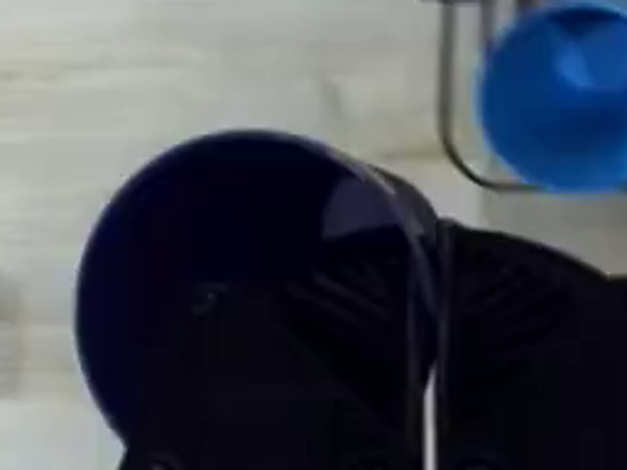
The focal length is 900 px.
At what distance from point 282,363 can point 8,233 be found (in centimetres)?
44.5

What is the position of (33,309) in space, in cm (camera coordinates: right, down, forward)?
(-16.2, 4.3, 55.1)

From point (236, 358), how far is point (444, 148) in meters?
0.325

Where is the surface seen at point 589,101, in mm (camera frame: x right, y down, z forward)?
(132, -64, 416)

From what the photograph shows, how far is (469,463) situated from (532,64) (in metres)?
0.305

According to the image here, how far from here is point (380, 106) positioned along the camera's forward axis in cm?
47.0

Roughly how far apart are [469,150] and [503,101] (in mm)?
75

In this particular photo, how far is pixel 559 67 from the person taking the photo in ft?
1.367

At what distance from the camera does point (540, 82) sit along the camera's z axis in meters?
0.406

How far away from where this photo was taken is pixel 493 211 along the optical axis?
0.448 metres

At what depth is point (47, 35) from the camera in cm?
54.3

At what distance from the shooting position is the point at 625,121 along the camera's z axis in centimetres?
39.2

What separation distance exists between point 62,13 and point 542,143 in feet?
1.003

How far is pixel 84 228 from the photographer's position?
1.762ft

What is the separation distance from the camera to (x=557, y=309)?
152 mm

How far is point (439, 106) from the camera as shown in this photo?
0.458 metres

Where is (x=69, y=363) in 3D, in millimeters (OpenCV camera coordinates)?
(-139, 73, 544)

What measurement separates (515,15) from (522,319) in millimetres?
322
